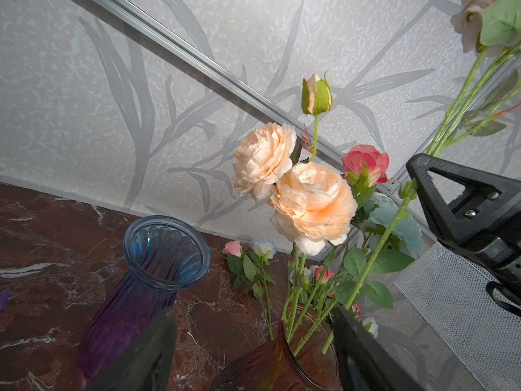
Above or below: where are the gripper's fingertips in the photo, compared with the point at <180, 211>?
below

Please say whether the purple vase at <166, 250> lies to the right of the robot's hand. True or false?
false

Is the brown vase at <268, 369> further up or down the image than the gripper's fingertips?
down

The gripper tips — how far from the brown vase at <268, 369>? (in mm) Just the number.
248

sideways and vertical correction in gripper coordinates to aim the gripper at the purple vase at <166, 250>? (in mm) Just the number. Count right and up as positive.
[-117, -109]

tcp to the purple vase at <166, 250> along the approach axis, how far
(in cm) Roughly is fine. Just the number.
17

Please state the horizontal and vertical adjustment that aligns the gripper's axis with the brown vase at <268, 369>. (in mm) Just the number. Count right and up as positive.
[20, -228]

